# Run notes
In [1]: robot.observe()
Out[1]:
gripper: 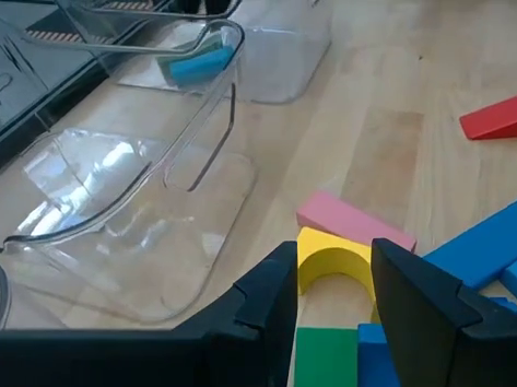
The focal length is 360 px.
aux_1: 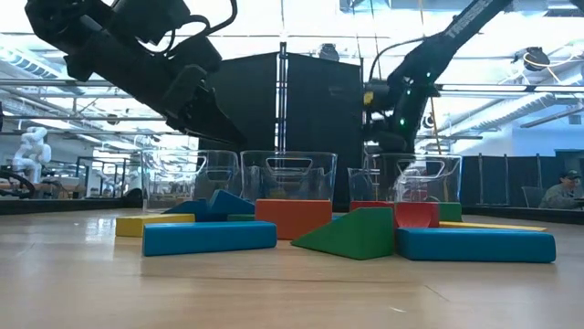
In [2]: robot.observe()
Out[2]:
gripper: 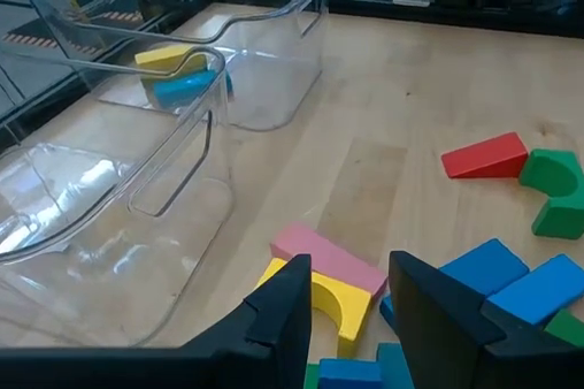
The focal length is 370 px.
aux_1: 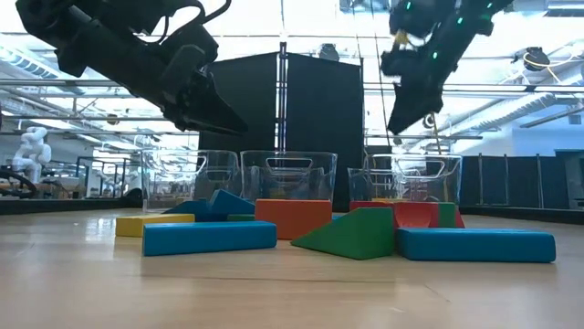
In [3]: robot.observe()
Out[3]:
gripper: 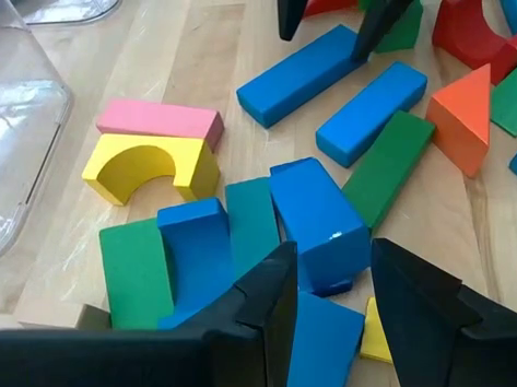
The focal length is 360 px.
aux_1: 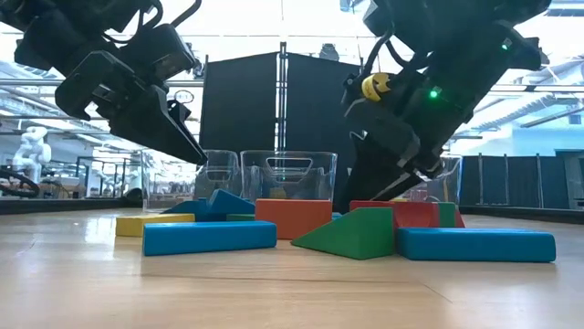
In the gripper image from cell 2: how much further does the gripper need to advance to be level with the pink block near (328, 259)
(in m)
approx. 0.106 meters
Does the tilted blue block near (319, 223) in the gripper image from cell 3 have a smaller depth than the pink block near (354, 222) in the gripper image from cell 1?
yes
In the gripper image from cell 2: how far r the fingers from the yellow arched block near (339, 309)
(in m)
approx. 0.089 meters
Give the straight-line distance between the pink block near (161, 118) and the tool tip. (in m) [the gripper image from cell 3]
approx. 0.152 meters
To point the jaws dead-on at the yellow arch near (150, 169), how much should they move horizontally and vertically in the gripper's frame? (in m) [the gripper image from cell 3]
left: 0.095 meters, up: 0.004 meters
